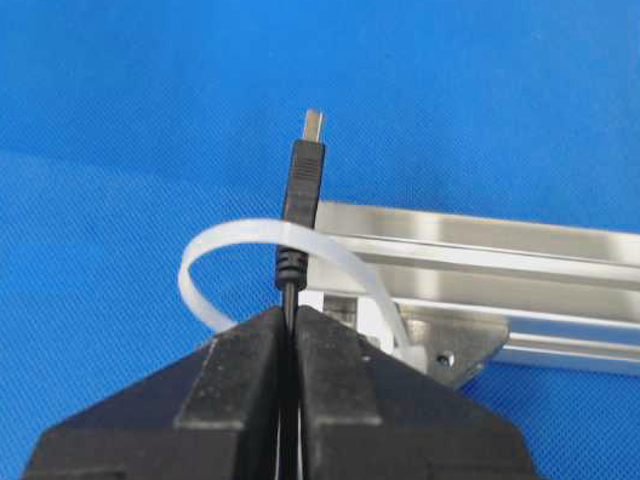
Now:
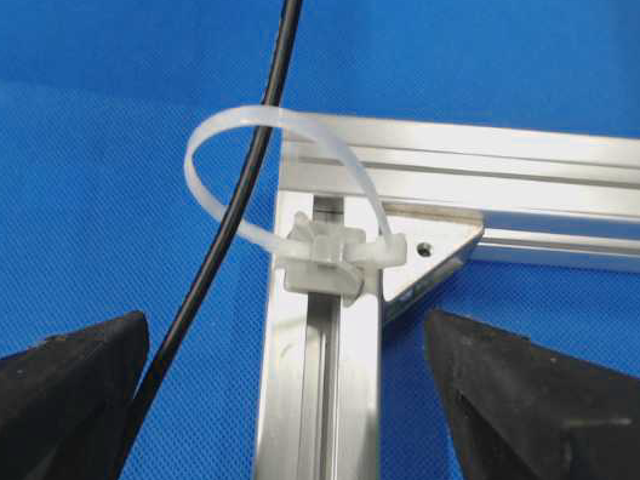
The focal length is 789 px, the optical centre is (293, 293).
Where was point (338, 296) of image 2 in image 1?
hidden
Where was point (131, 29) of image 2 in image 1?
[130, 96]
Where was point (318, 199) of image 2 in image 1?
[328, 298]
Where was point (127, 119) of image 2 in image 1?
[123, 194]
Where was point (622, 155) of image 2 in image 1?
out of view
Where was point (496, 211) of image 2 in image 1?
[517, 316]
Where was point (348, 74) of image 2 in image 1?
[360, 150]
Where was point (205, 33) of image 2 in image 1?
[209, 101]
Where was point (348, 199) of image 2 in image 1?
[361, 300]
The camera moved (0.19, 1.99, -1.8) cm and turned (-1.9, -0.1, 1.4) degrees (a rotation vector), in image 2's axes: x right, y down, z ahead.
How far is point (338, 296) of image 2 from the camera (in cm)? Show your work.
Match in image 1: hidden, so can't triangulate
Depth ≈ 19.8 cm
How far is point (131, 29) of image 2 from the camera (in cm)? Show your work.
Match in image 1: (130, 96)
Lens distortion: small
Corrected for the turn = (130, 96) rotated by (1.9, 0.1, -1.4) degrees = (125, 72)
Parallax in y = 72 − 29 = 43 px
Pixels from centre = 72 − 293 = -221 px
Depth = (focal length × move down − pixels from centre × move ahead) / parallax = (789 × 1.99 − (-221) × (-1.8)) / 43 = (1570.11 − 397.8) / 43 = 1172.31 / 43 = 27.3 cm
